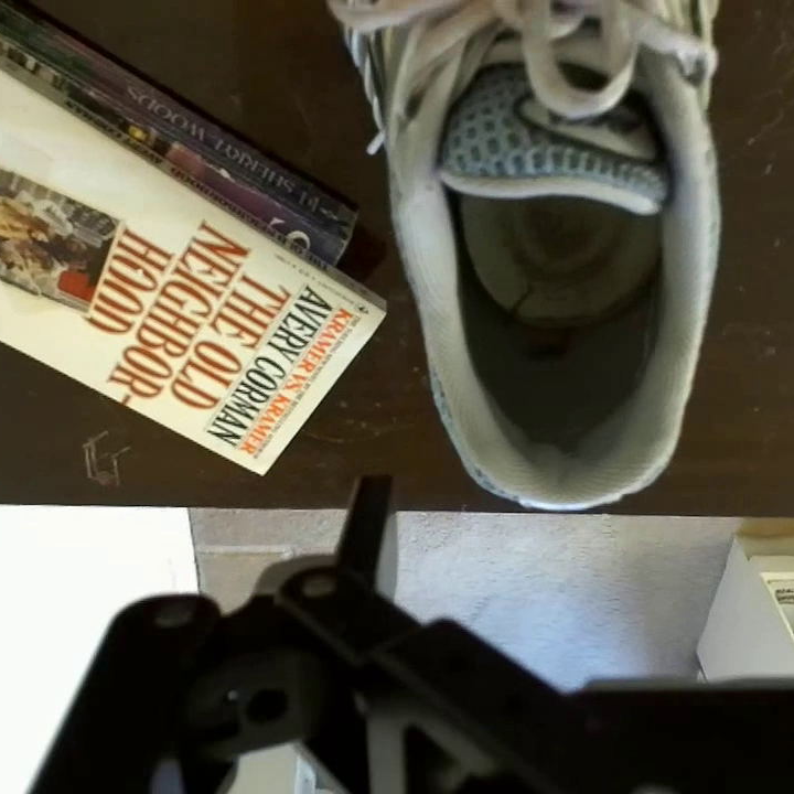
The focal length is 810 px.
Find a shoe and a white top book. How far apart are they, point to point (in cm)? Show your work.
Shoe: at (536, 95), depth ≈ 15.0 cm
White top book: at (66, 249), depth ≈ 33.9 cm
Gap in the image plane ≈ 18.1 cm
Depth gap = 33.9 - 15.0 = 18.9 cm
Distance = sqrt(gap in the image plane^2 + depth gap^2) = sqrt(18.1^2 + 18.9^2) = 26.2 cm
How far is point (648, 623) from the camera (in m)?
1.73
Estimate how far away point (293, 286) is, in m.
0.35
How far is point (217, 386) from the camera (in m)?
0.38
